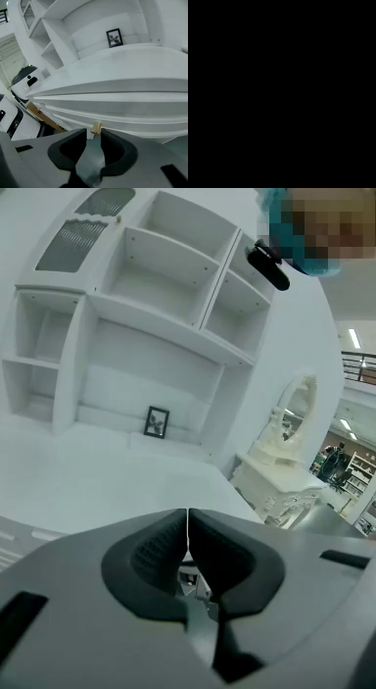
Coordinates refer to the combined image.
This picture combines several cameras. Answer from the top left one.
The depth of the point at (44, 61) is 59.5 cm.
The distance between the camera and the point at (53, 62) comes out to 69.0 cm.
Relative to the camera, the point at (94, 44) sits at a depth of 55.3 cm.
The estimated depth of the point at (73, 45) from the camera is 60.9 cm.
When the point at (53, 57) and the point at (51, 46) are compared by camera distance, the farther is the point at (53, 57).
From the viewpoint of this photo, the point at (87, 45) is 57.8 cm away.
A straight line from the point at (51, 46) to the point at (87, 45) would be 36.2 cm long.
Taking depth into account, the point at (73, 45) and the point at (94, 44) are 24.1 cm apart.
